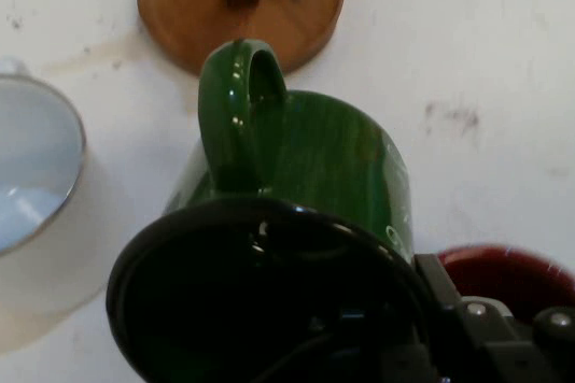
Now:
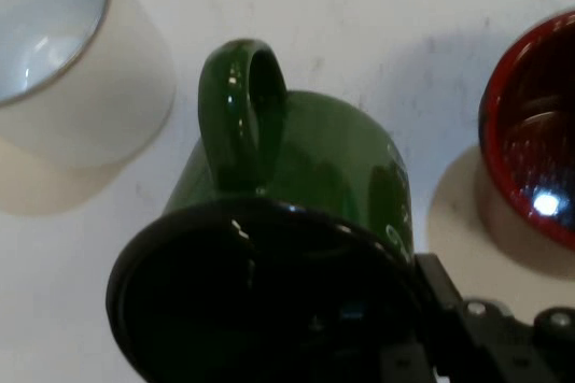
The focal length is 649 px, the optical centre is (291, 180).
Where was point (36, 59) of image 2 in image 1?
[0, 212]
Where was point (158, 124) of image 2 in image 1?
[104, 282]
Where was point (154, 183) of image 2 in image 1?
[91, 338]
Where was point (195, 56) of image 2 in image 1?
[148, 220]
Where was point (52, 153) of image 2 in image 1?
out of view
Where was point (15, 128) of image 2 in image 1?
out of view
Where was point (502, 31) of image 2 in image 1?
[420, 234]
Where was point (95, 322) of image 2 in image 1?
out of view
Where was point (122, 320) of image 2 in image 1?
on the gripper
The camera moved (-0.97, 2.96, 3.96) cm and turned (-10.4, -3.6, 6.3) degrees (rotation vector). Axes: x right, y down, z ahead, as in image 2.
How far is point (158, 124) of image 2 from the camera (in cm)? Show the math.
In image 1: (104, 282)
Lens distortion: small
Without the rotation = (104, 282) rotated by (10.4, 3.6, -6.3) degrees = (155, 180)
Parallax in y = 180 - 124 = 56 px
Pixels from centre = 180 - 180 = 0 px
Depth = (focal length * move down - pixels from centre * move ahead) / parallax = (649 * 2.96 - 0 * 3.96) / 56 = (1921.04 - 0) / 56 = 1921.04 / 56 = 34.3 cm
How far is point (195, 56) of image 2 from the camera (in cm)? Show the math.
In image 1: (148, 220)
Lens distortion: small
Without the rotation = (148, 220) rotated by (10.4, 3.6, -6.3) degrees = (189, 115)
Parallax in y = 115 - 56 = 59 px
Pixels from centre = 115 - 180 = -65 px
Depth = (focal length * move down - pixels from centre * move ahead) / parallax = (649 * 2.96 - (-65) * 3.96) / 59 = (1921.04 - (-257.4)) / 59 = 2178.44 / 59 = 36.9 cm
